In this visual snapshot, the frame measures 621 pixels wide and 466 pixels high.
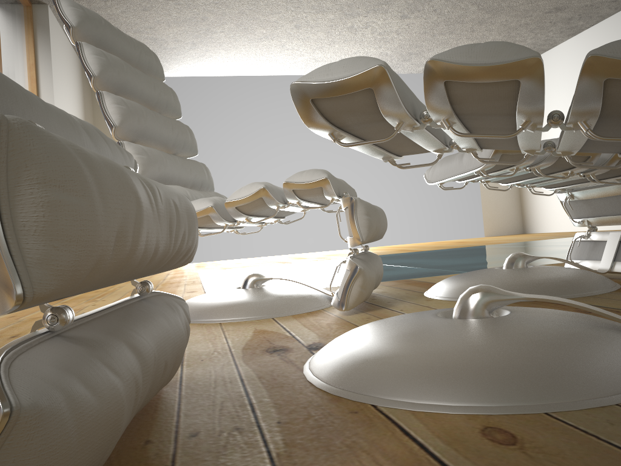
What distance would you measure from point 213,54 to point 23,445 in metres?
6.44

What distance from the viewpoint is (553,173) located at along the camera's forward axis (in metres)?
1.54

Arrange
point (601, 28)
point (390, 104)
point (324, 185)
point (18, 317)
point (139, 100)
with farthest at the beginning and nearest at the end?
point (601, 28), point (18, 317), point (139, 100), point (324, 185), point (390, 104)

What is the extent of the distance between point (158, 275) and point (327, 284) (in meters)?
2.44

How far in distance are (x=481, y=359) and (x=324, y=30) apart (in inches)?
223

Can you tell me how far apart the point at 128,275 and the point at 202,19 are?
5.30 m

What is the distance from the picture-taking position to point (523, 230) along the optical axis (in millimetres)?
8044

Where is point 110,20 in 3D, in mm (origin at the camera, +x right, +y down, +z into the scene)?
(-1926, -1894, 5182)

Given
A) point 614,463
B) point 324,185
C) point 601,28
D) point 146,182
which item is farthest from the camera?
point 601,28

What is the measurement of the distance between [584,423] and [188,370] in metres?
0.61

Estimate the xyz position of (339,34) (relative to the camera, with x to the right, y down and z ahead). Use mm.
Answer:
(330, -2047, 6029)

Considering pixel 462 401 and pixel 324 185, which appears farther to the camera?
pixel 324 185

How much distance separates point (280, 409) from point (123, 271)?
0.29m

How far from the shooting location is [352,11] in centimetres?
543

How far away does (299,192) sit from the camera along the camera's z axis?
141 cm

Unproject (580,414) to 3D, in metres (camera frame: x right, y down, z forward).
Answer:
(0.28, 0.21, 0.56)

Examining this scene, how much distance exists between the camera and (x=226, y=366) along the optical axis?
2.98ft

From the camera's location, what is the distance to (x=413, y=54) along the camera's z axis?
273 inches

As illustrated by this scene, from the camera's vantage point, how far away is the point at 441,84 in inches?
23.9

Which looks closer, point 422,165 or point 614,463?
point 614,463

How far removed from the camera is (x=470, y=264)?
2.78 metres

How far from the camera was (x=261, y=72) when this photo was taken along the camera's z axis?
23.5ft

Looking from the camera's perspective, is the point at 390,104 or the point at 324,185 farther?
the point at 324,185
